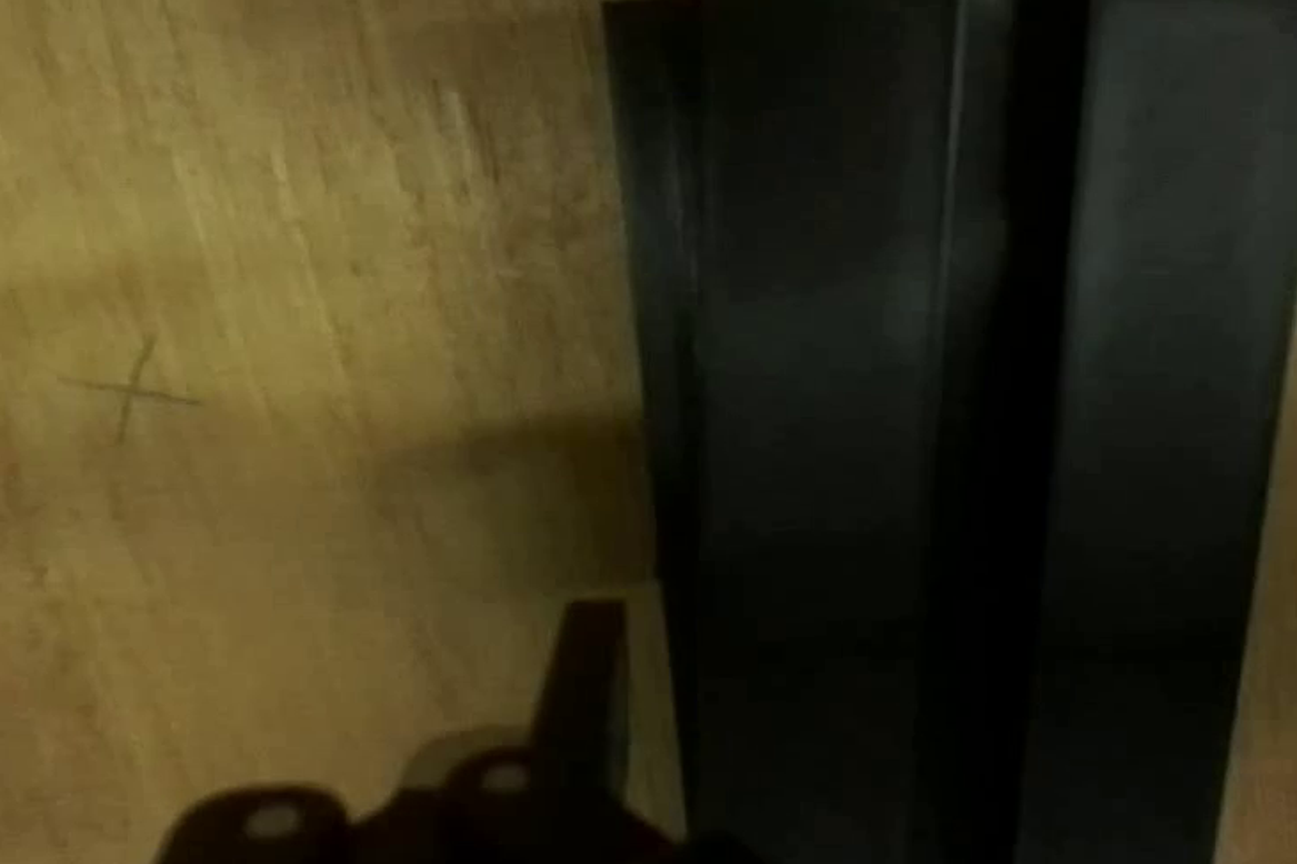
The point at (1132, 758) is 5.5 cm above the work surface.
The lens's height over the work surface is 19.1 cm.
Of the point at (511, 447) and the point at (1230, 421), the point at (511, 447) is lower.
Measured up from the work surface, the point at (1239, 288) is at 5.6 cm.
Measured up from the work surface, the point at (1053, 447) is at 5.5 cm.
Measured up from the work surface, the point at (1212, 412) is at 5.6 cm.
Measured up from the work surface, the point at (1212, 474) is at 5.6 cm.
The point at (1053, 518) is 5.5 cm above the work surface.
